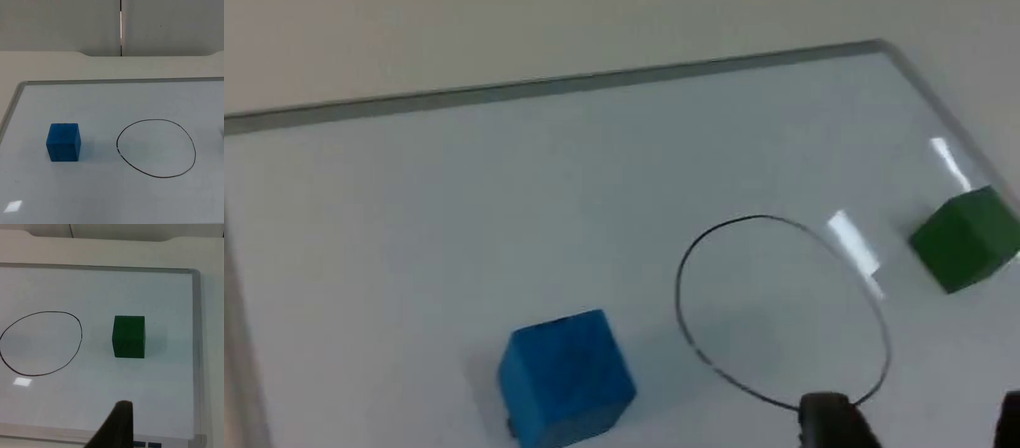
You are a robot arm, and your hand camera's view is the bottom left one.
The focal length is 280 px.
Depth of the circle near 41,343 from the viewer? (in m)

0.50 m

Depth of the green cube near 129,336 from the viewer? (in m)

0.43 m

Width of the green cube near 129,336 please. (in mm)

50 mm

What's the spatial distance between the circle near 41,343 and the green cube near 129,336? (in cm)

17 cm

